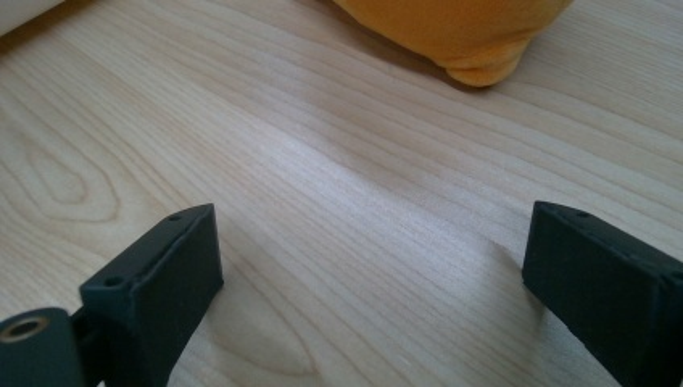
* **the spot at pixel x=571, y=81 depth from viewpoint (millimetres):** 136
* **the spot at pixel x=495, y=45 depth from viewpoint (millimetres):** 114
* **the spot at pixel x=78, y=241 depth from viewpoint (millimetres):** 106
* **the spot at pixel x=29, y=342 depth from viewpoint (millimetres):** 46
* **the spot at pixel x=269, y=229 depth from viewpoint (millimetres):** 108
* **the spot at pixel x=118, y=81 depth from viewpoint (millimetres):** 137
